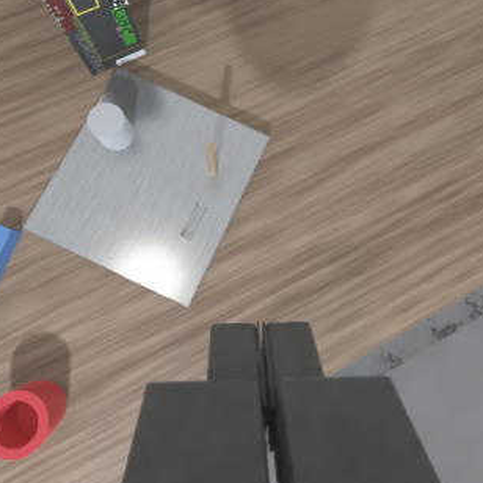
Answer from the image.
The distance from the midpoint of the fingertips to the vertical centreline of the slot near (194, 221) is 5.7cm.
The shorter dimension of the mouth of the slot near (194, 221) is 0.7cm.
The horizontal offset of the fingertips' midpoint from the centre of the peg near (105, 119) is 12.9cm.
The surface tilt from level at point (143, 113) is 0 deg.
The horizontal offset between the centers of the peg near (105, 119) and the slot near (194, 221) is 7.3cm.
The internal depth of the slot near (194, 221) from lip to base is 0.5cm.
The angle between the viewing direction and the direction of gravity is 6 deg.
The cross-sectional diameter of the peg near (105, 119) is 2.0cm.
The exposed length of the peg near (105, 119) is 2.0cm.
